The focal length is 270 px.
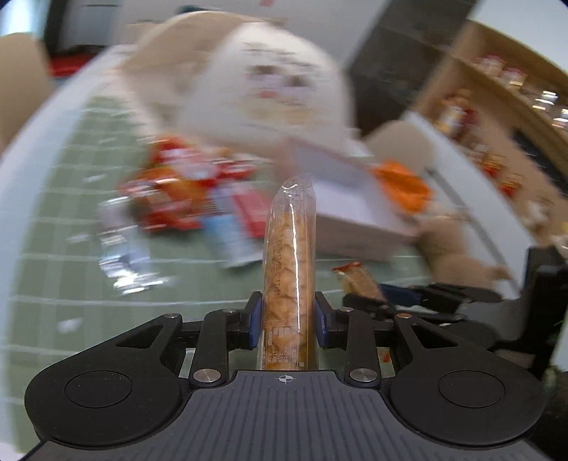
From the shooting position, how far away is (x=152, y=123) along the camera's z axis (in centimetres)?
38.9

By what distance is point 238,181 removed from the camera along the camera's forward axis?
1.207 ft

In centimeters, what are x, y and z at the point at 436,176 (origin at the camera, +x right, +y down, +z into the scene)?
(77.5, -29.6, 118.9)

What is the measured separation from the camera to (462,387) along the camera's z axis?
47 mm

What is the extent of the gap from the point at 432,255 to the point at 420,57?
4.832 ft

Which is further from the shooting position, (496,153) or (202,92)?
(496,153)

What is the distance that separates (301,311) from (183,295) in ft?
0.53

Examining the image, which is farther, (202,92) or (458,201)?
(458,201)

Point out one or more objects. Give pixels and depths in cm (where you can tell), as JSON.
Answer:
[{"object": "white-rimmed table", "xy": [32, 170]}, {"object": "dark cabinet", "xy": [394, 67], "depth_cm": 139.5}, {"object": "cracker sleeve", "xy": [289, 262], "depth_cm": 14.0}, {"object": "green grid mat", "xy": [71, 277], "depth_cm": 19.0}, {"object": "tan plush toy", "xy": [451, 245], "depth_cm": 43.4}]

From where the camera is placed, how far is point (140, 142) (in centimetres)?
35.8

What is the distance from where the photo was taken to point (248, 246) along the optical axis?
308 mm

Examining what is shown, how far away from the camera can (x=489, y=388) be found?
43 mm

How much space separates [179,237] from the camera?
283 millimetres

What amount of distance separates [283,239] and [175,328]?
0.08 meters

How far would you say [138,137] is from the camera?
0.36m

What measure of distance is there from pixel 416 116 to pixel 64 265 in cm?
159.9

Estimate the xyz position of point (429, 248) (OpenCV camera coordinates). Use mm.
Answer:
(280, 29, 466)

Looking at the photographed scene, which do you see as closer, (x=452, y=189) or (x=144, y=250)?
(x=144, y=250)
